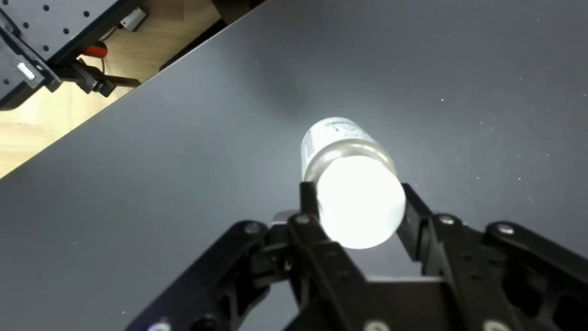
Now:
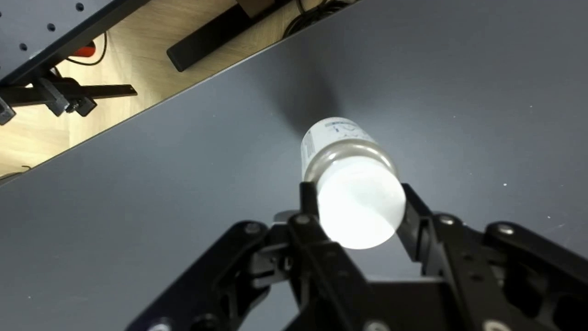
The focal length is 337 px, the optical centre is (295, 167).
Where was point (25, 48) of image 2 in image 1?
[67, 32]
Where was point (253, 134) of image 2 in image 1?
[244, 81]
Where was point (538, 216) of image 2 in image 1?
[472, 123]
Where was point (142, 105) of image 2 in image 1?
hidden
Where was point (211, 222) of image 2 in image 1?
[218, 158]
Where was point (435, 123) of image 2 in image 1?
[380, 58]
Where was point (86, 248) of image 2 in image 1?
[119, 193]
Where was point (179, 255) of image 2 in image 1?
[195, 190]
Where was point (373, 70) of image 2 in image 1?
[328, 21]
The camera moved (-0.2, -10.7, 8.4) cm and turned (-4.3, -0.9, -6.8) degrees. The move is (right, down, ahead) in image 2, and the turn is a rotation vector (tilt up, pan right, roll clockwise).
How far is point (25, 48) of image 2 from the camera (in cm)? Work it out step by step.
Same point in image 1: (67, 32)
Lens distortion: small
Corrected for the turn = (67, 32) rotated by (4.3, 0.9, 6.8) degrees = (86, -24)
Disparity in y = -24 − 48 = -72 px
Pixels from centre = -24 − 167 = -191 px
Depth = (focal length × move down − pixels from centre × move ahead) / disparity = (337 × (-10.7) − (-191) × 8.4) / (-72) = (-3605.9 − (-1604.4)) / (-72) = -2001.5 / (-72) = 27.8 cm
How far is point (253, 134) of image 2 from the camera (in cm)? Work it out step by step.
Same point in image 1: (244, 81)
Lens distortion: small
Corrected for the turn = (244, 81) rotated by (4.3, 0.9, 6.8) degrees = (261, 48)
Disparity in y = 48 − 134 = -86 px
Pixels from centre = 48 − 167 = -119 px
Depth = (focal length × move down − pixels from centre × move ahead) / disparity = (337 × (-10.7) − (-119) × 8.4) / (-86) = (-3605.9 − (-999.6)) / (-86) = -2606.3 / (-86) = 30.3 cm
